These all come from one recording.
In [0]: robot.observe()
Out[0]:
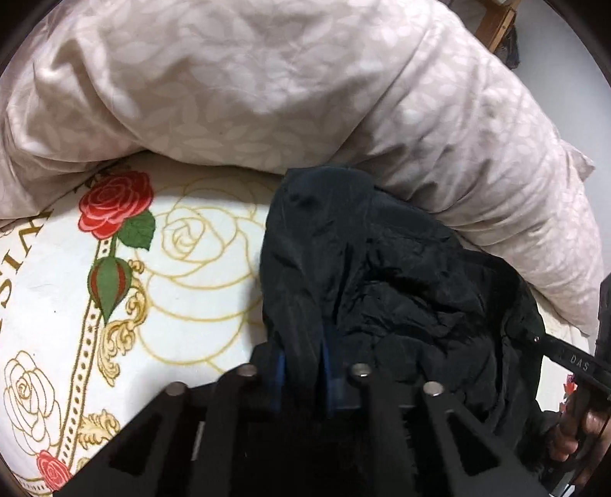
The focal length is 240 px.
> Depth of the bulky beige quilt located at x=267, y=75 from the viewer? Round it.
12 cm
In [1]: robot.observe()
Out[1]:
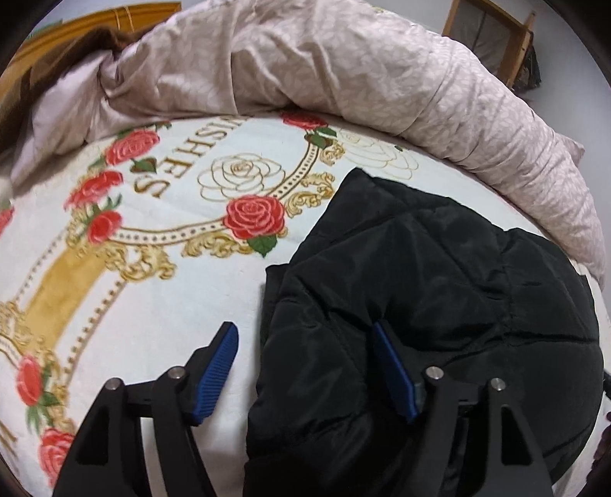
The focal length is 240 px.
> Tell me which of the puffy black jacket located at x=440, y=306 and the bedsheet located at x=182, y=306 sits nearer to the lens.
the puffy black jacket
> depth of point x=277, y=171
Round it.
28 cm
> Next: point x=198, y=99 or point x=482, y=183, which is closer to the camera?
point x=198, y=99
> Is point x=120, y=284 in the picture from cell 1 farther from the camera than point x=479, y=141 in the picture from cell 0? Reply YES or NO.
NO
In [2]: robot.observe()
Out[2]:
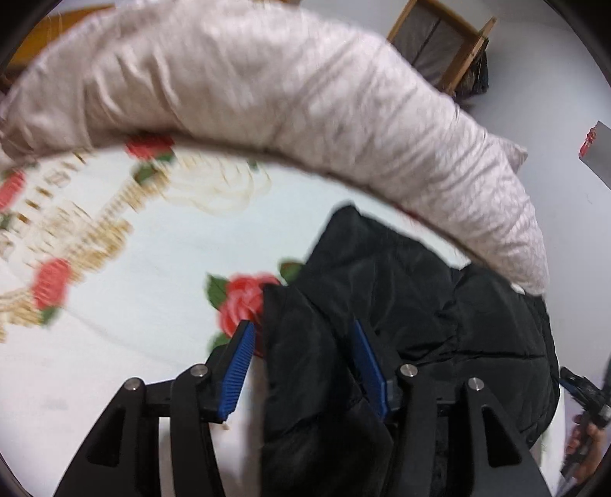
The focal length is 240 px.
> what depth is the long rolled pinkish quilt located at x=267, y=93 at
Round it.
31 cm
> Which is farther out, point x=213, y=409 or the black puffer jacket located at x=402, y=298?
the black puffer jacket located at x=402, y=298
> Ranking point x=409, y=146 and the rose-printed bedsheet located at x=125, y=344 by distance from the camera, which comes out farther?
point x=409, y=146
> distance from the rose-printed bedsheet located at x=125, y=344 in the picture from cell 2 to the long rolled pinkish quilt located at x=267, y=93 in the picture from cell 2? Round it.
37 cm
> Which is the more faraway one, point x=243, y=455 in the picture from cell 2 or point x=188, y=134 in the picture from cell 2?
point x=188, y=134 in the picture from cell 2
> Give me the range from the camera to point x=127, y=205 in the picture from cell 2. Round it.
23 cm
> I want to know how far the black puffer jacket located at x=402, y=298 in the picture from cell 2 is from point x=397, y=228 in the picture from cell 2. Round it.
29 cm
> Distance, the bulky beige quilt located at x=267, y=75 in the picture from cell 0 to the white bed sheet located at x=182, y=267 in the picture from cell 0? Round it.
15 cm
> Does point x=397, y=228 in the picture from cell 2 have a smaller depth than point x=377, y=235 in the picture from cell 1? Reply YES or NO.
NO
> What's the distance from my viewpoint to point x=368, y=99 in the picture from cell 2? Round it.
35 cm
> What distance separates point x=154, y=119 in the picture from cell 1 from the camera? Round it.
33 cm
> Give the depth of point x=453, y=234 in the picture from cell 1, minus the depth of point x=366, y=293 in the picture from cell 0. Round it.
-4 cm
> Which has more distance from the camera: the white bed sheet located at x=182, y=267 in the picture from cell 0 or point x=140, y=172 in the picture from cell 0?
point x=140, y=172 in the picture from cell 0
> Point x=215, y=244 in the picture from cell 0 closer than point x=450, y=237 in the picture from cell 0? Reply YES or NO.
YES
